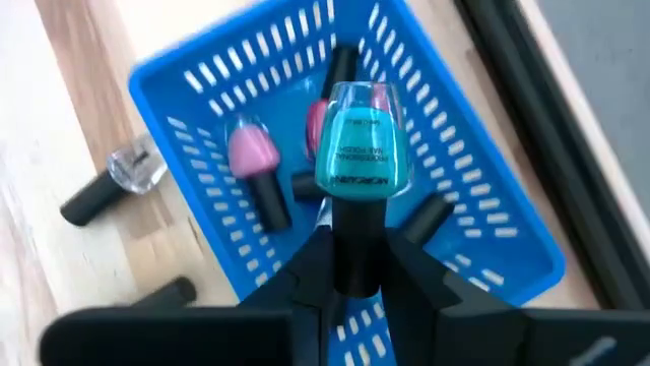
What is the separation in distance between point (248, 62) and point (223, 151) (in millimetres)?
49

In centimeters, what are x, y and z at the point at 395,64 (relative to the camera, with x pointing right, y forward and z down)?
(3.2, 15.2, -5.6)

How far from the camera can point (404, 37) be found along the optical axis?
13.7cm

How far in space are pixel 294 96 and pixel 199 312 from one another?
161 millimetres

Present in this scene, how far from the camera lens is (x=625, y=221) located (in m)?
0.167

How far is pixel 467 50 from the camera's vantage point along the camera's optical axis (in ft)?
0.624

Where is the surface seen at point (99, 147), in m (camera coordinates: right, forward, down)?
(-0.130, 0.187, -0.021)

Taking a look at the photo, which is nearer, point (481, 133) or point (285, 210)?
point (481, 133)

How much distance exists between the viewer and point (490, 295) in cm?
6.3

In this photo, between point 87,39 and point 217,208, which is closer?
point 217,208

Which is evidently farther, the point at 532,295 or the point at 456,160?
the point at 456,160

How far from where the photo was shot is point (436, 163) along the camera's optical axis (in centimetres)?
16.4

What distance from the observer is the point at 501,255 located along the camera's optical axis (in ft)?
0.476

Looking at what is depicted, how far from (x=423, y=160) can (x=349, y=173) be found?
0.102 meters

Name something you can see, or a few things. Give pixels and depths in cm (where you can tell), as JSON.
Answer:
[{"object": "clear bottle", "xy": [113, 182]}, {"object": "teal nail polish bottle", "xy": [363, 153], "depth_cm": 8.2}]

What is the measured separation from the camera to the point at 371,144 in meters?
0.082

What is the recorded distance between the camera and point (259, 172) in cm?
16.5

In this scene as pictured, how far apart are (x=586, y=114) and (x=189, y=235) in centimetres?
22.7
